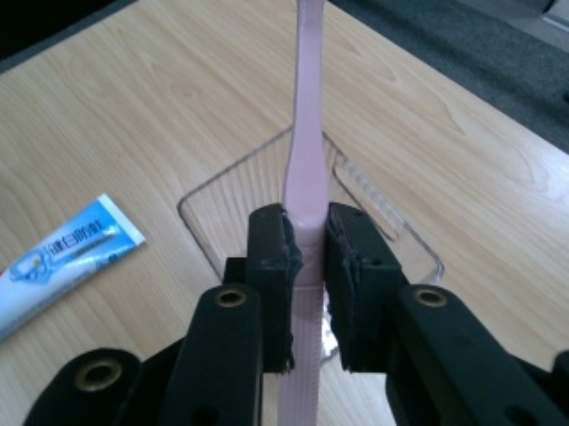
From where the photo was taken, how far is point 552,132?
3.620 feet

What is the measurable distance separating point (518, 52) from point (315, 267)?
1457mm

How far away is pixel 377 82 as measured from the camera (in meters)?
0.384

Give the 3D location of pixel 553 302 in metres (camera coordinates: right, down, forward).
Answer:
(0.195, 0.065, 0.285)

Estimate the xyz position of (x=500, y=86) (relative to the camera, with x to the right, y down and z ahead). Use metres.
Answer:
(0.651, -0.384, 1.182)

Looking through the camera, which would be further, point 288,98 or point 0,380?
point 288,98

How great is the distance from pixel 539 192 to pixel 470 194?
0.057 m

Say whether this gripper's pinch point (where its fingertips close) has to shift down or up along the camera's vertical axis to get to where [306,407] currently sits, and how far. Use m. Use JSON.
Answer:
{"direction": "down", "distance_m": 0.044}

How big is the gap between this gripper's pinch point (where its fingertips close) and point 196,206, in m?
0.117

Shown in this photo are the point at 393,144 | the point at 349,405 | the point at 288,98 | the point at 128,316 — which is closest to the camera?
the point at 349,405

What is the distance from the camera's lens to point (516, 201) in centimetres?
32.3

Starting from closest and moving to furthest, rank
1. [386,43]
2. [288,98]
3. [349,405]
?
[349,405]
[288,98]
[386,43]

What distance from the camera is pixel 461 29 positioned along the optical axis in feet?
4.247

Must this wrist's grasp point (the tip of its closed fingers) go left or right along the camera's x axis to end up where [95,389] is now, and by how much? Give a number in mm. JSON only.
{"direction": "left", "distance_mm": 31}

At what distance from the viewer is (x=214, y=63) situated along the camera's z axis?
40.1cm

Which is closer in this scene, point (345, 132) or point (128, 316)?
point (128, 316)

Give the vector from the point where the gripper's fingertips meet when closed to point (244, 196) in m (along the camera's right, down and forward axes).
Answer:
(-0.030, -0.017, 0.126)

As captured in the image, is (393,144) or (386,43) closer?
(393,144)

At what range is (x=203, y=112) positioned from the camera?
1.216 feet

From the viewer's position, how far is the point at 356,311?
0.252ft

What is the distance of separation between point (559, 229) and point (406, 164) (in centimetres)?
12.8

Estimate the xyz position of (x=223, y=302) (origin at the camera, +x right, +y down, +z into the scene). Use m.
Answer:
(-0.011, 0.016, 0.069)

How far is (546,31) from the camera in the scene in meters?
1.281

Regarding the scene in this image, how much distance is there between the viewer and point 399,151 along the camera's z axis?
34.7cm

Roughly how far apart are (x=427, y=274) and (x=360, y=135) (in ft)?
0.650

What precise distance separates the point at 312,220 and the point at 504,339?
0.247 meters

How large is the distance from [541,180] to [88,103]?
1.393ft
